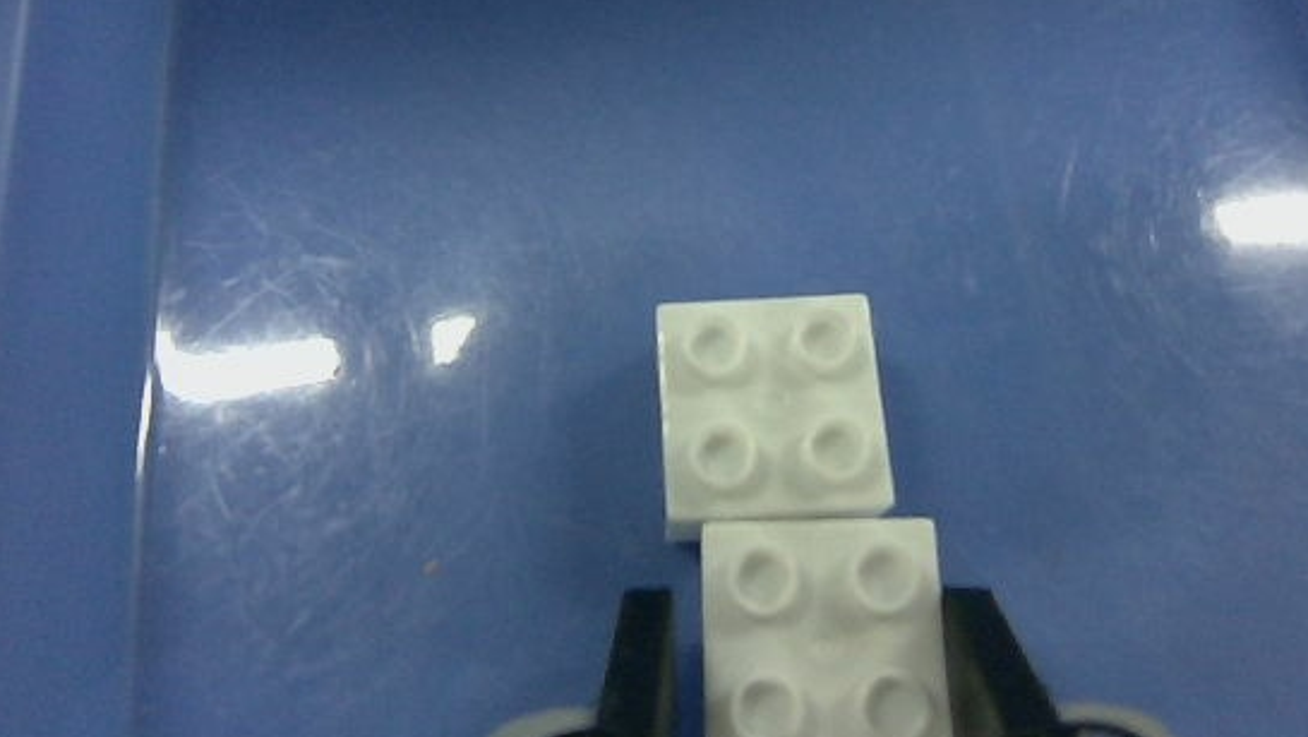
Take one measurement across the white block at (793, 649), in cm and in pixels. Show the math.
Physical size ~ 3.1 cm
Opposite edges: (703, 652), (940, 645)
Size in the image = sqrt((940 - 703)**2 + (652 - 645)**2) = 237 px
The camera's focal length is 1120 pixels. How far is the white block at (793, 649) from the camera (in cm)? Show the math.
Distance from the camera = focal length * physical size / size in the image = 1120 * 3.1 / 237 = 14.6 cm
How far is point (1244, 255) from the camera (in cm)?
19.7
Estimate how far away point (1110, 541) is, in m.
0.18
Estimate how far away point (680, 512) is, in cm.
15.6
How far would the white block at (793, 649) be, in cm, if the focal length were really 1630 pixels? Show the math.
Distance from the camera = focal length * physical size / size in the image = 1630 * 3.1 / 237 = 21.3 cm
